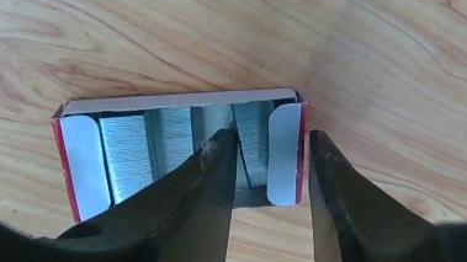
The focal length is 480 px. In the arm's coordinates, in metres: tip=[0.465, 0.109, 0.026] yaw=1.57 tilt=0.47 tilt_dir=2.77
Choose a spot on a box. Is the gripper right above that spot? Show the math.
Box: at (118, 143)
Where the gripper would land: (271, 140)
Gap right in the picture ≈ -0.044 m
Gap up in the picture ≈ 0.006 m
Picture right, in the arm's axes = (cos(yaw), sin(yaw)) = (cos(1.57), sin(1.57)) = (0.001, 1.000)
Picture up, in the arm's axes = (-sin(yaw), cos(yaw)) = (-1.000, 0.001)
Move = gap right × picture right + gap up × picture up = -0.044 × (0.001, 1.000) + 0.006 × (-1.000, 0.001) = (-0.006, -0.044) m
Target = tip + move = (0.465, 0.109) + (-0.006, -0.044) = (0.459, 0.065) m
Length of the move = √((-0.006)² + (-0.044)²) = 0.044 m
Lined up (within 0.02 m)? 0.044 ≥ 0.02, so no
